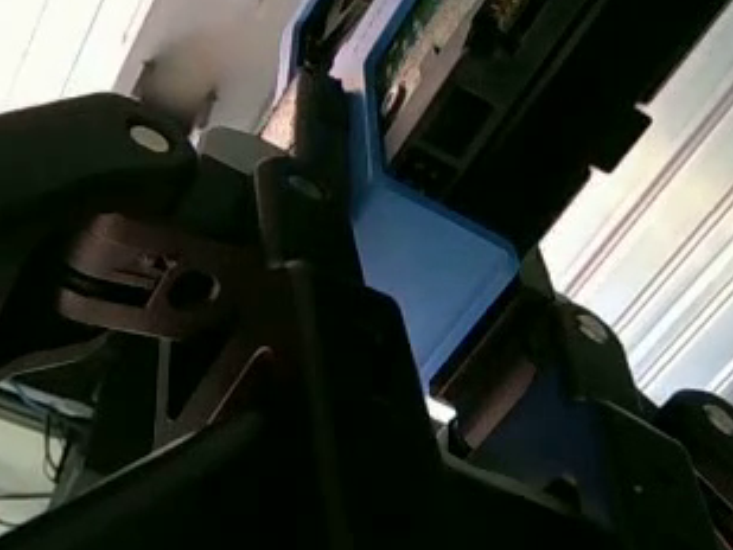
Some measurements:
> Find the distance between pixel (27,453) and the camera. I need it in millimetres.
1500 millimetres.
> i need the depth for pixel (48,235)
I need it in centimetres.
9.7 centimetres.
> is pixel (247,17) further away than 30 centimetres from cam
Yes.
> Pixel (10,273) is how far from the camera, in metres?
0.094 metres.
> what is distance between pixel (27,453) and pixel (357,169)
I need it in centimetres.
150.5 centimetres.
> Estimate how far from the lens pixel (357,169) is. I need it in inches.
5.1 inches.
